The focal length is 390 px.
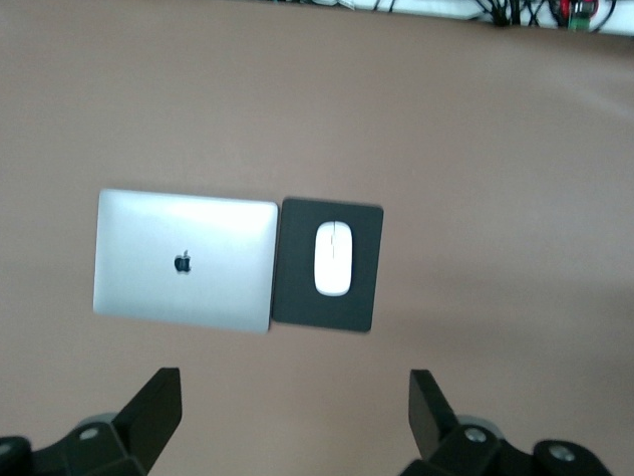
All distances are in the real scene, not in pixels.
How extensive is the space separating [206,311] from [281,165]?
0.889ft

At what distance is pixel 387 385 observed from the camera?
2.066 ft

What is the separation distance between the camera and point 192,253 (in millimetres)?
640

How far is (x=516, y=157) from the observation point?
60.7cm

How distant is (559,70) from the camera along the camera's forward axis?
1.966ft

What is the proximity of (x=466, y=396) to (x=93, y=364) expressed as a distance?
2.065 ft

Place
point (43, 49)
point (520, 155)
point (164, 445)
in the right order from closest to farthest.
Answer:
1. point (164, 445)
2. point (520, 155)
3. point (43, 49)

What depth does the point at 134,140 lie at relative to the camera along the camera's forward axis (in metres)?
0.647

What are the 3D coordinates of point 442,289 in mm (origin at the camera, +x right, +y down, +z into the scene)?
(202, 83, 620)

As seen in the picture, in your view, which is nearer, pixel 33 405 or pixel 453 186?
pixel 453 186

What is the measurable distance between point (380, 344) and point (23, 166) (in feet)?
2.210

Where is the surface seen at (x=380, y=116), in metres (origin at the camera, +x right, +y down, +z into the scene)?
(0.101, -0.192, 0.619)

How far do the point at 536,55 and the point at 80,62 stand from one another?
73.9 centimetres

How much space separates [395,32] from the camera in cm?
61.5

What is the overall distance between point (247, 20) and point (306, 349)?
544 millimetres

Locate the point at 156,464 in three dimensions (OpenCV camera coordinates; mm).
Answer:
(-276, 390, 661)

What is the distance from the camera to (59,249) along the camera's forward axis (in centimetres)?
66.1

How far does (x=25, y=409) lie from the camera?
0.674 metres

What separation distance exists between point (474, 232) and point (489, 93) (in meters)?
0.218

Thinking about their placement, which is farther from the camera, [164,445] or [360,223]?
[360,223]

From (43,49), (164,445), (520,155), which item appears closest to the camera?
(164,445)

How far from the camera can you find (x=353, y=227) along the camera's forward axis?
625 millimetres

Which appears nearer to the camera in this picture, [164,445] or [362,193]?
[164,445]
